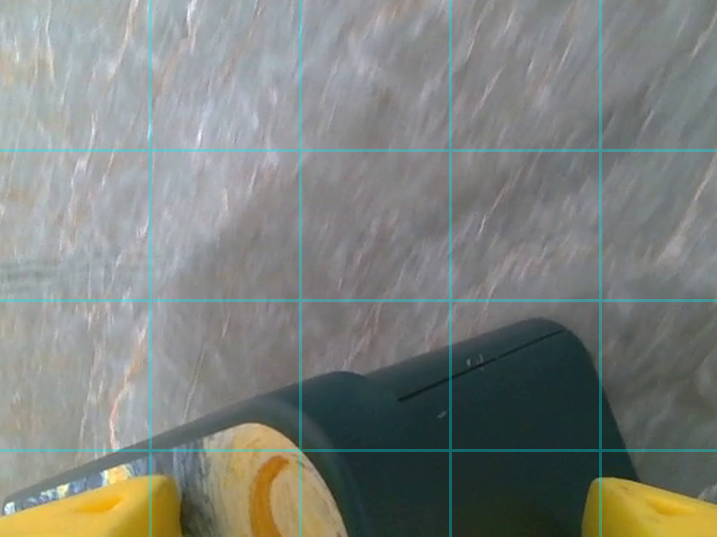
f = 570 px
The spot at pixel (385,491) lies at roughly 70 millimeters from the camera.
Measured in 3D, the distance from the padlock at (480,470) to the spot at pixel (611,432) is 42 millimeters.
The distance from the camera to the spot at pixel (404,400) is 81 millimeters.
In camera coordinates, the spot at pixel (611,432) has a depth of 109 millimeters.
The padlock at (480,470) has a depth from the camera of 82 millimeters.
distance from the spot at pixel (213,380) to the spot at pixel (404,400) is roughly 161 millimeters
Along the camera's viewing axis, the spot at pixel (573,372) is 109 millimeters out.
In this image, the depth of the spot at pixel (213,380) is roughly 227 millimeters.
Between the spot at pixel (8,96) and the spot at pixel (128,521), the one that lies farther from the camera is the spot at pixel (8,96).
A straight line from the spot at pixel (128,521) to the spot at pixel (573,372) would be 81 millimeters long.
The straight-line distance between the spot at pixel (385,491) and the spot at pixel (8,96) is 382 millimeters.
